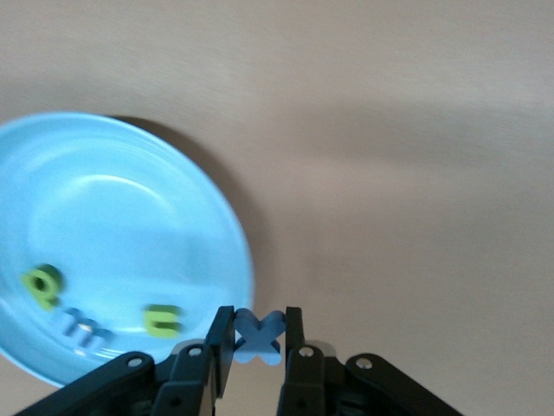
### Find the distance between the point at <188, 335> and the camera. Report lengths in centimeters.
The point at <188, 335> has a depth from the camera of 24.4 cm.

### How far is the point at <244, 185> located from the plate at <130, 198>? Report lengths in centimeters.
The vector from the point at <244, 185> to the plate at <130, 198> has a length of 7.6 cm.

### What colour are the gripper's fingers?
Black

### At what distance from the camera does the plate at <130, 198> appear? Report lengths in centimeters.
From where the picture was taken, the plate at <130, 198> is about 21.9 cm away.

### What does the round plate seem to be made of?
Plastic

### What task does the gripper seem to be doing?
Moving toy letters onto or off a plate

